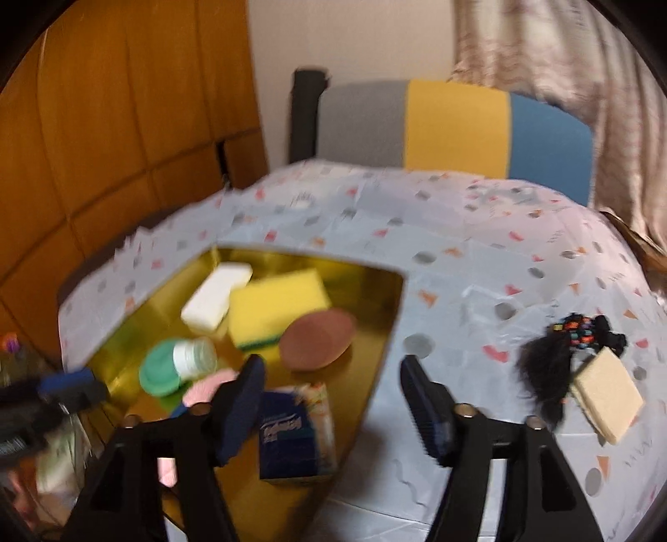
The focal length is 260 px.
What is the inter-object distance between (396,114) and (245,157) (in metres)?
0.851

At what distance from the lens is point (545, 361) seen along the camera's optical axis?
0.186m

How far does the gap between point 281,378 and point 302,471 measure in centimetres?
10.1

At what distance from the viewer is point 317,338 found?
20.6cm

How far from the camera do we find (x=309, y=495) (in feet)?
0.464

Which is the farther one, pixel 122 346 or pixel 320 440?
pixel 122 346

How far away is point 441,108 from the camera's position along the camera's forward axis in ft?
2.175

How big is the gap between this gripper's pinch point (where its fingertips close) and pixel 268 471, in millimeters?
92

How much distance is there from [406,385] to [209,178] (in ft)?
4.203

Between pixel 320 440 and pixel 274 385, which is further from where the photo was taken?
pixel 274 385

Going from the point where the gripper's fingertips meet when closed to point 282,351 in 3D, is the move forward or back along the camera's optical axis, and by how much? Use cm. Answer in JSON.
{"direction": "forward", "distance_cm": 8.2}

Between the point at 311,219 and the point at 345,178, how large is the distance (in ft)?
0.798

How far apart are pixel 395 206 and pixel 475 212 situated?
20.9 cm

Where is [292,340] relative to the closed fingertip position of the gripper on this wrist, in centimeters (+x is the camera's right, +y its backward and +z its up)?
(-3.3, -8.1, -0.5)

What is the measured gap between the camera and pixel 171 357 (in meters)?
0.202

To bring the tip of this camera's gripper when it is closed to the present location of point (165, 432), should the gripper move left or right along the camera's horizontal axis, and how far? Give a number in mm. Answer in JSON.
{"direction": "left", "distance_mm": 56}

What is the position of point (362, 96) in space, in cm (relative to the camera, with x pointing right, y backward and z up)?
(11.9, -77.8, 74.9)

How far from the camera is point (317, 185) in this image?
597mm

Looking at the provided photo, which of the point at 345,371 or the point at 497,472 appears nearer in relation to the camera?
the point at 497,472

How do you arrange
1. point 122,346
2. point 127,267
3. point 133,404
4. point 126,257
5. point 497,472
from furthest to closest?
point 126,257 > point 127,267 > point 122,346 > point 133,404 > point 497,472

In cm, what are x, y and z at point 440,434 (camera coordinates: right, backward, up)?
(3.5, -6.7, -4.6)

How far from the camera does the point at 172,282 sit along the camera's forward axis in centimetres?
28.6

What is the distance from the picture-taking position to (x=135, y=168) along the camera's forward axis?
68.3cm

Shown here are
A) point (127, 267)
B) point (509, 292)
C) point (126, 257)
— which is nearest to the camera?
point (509, 292)

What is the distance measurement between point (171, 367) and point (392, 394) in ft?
0.665

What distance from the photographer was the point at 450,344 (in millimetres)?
237

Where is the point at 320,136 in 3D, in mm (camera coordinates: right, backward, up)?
(-45, -928, 639)
